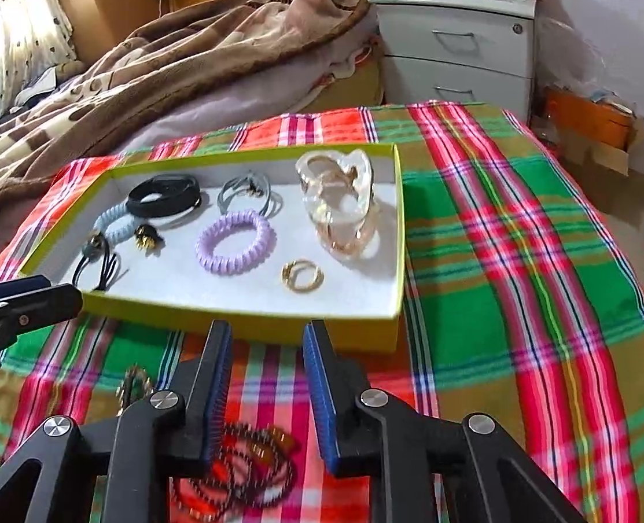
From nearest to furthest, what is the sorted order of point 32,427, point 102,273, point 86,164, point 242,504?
1. point 242,504
2. point 32,427
3. point 102,273
4. point 86,164

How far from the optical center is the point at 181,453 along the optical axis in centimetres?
6.2

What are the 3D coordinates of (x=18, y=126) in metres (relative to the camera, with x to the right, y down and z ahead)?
(-1.013, -0.455, 0.816)

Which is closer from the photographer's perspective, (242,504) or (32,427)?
(242,504)

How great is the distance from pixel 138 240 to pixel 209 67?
1.603 ft

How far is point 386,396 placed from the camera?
81mm

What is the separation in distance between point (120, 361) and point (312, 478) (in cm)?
13.3

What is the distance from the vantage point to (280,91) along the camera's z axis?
62.7 centimetres

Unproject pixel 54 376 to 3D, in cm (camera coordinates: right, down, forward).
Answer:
(-17.0, 8.0, 17.6)

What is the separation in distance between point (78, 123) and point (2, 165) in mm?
408

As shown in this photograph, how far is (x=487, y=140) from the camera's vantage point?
28.9cm

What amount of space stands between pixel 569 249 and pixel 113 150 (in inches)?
23.87

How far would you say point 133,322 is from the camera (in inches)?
7.96

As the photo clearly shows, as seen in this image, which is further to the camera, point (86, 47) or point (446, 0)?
point (86, 47)

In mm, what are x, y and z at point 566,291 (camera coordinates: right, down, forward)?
(148, 20, 177)

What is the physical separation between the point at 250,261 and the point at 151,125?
17.02 inches

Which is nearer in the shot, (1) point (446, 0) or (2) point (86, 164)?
(2) point (86, 164)

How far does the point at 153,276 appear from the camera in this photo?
22.8 centimetres

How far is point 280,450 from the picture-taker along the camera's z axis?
0.474ft

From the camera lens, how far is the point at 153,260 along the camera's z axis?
0.24 meters

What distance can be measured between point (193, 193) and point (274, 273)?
0.357ft

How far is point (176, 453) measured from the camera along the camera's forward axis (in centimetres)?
6.2

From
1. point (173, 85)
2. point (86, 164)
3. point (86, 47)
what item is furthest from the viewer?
point (86, 47)
